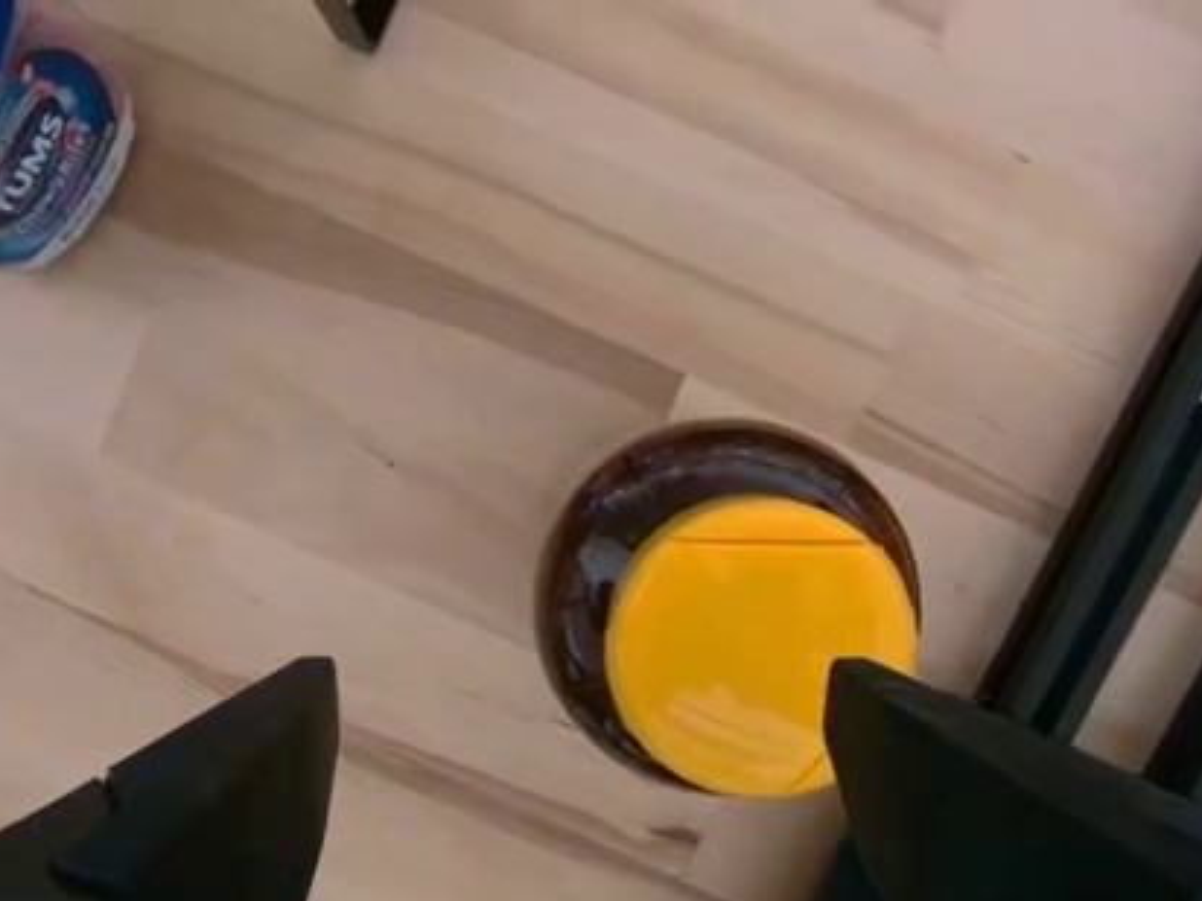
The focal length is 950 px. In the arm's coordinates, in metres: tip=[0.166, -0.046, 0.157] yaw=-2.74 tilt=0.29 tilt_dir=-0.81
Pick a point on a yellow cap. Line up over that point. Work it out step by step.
Yellow cap: pixel (760, 642)
Spot straight below the gripper: (598, 625)
Offset right in the picture ≈ 0.025 m
Offset up in the picture ≈ -0.003 m
Picture right, in the arm's axes = (cos(yaw), sin(yaw)) = (cos(-2.74), sin(-2.74)) = (-0.920, -0.391)
Picture up, in the arm's axes = (-sin(yaw), cos(yaw)) = (0.391, -0.920)
Move = offset right × picture right + offset up × picture up = 0.025 × (-0.920, -0.391) + (-0.003) × (0.391, -0.920) = (-0.024, -0.007) m
Goal = tip + move = (0.166, -0.046) + (-0.024, -0.007) = (0.142, -0.053) m
Distance to move = √((-0.024)² + (-0.007)²) = 0.025 m
Lined up before the move (within 0.02 m)? 0.025 ≥ 0.02, so no
